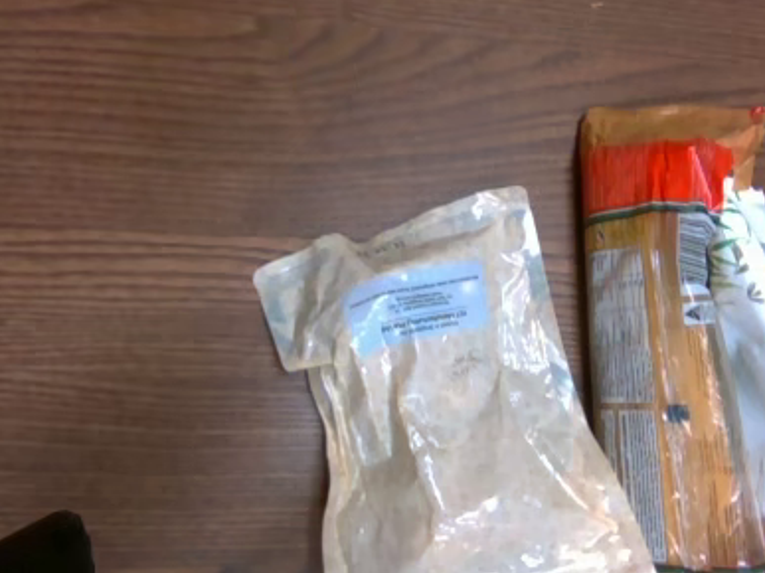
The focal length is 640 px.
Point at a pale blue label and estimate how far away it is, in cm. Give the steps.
Pixel: (412, 303)
Edge pixels: (348, 321), (485, 289)
Size in pixels = sqrt((485 - 348)**2 + (321 - 289)**2) = 141 px
Actual size ~ 7.2 cm
Distance = focal length * actual size / size in pixels = 640 * 7.2 / 141 = 32.7 cm
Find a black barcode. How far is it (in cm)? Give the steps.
Pixel: (694, 222)
Edge pixels: (696, 214), (696, 283)
Size in pixels = 283 - 214 = 69 px
Actual size ~ 3.4 cm
Distance = focal length * actual size / size in pixels = 640 * 3.4 / 69 = 31.5 cm
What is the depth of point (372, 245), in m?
0.34
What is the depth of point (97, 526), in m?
0.30
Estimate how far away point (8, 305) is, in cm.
30.5
